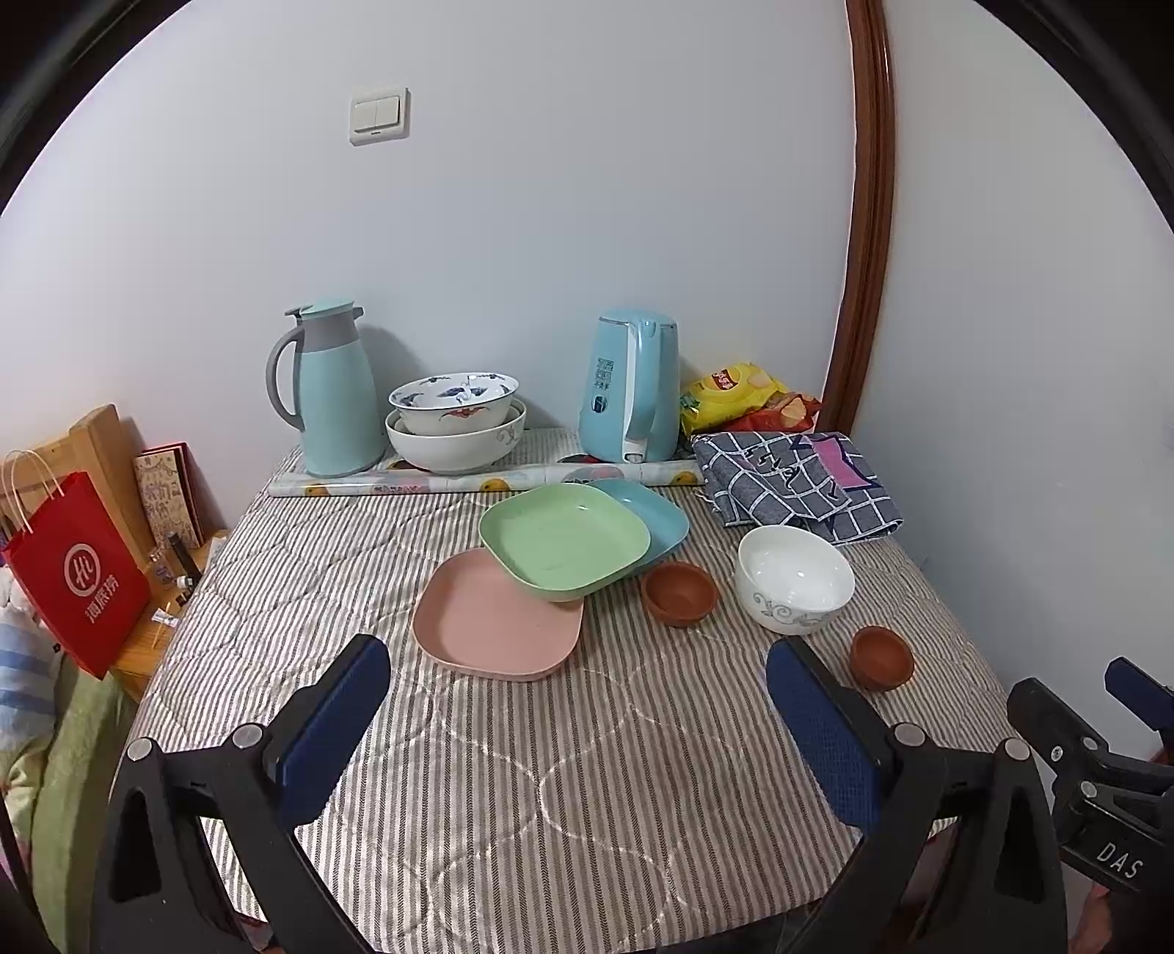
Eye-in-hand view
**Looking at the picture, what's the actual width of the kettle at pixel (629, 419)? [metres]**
0.125

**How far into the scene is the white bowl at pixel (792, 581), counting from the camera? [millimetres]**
416

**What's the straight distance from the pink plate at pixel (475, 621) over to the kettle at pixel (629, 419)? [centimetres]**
31.8

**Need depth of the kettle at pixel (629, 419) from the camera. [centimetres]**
56.2

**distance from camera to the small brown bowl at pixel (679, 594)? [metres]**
0.419

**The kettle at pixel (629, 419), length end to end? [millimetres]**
201

